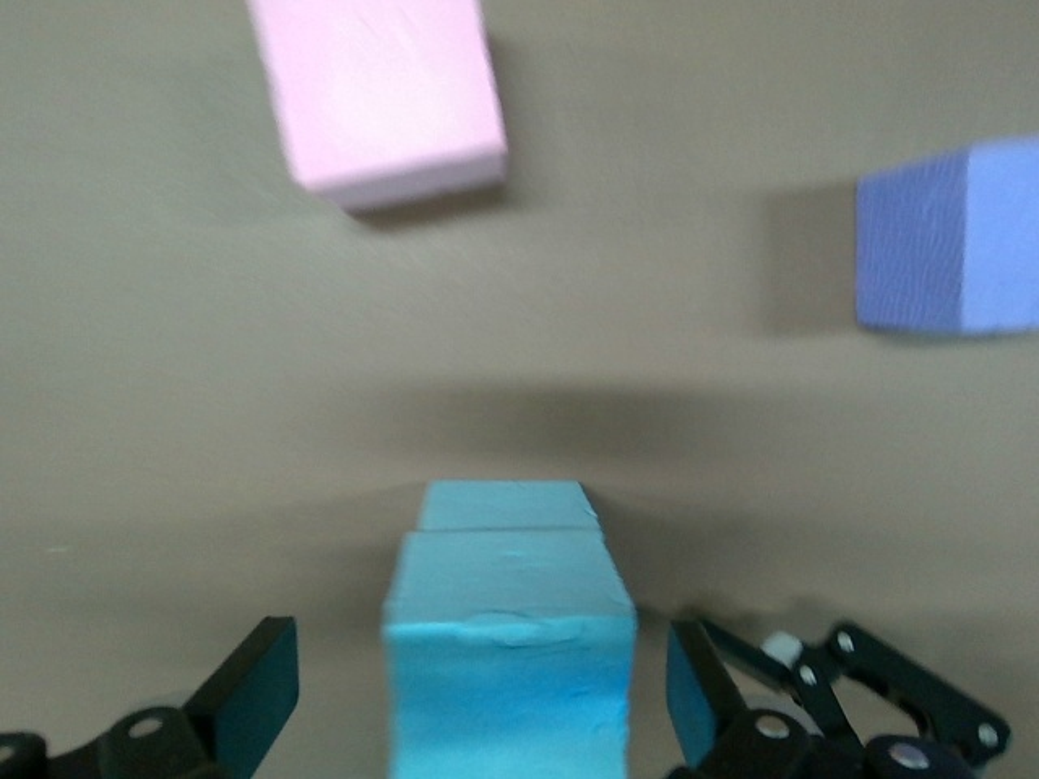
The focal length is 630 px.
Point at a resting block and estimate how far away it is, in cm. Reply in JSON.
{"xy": [947, 219], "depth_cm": 20.5}
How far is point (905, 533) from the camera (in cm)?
28.4
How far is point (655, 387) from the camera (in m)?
0.26
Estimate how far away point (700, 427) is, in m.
0.27
